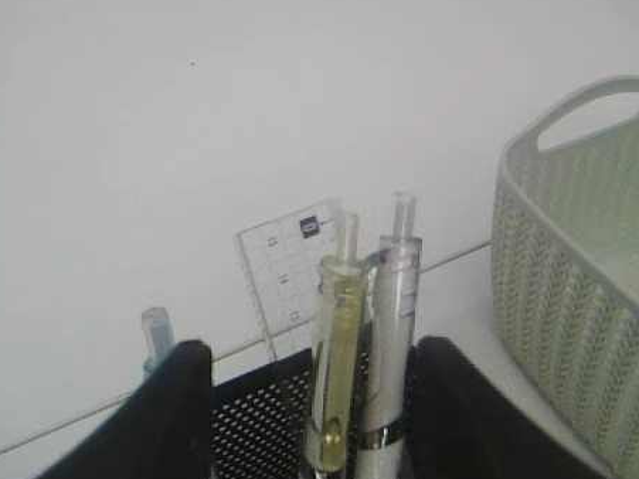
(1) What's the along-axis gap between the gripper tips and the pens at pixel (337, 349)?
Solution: roughly 1.4in
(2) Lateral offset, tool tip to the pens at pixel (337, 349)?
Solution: right by 0.2in
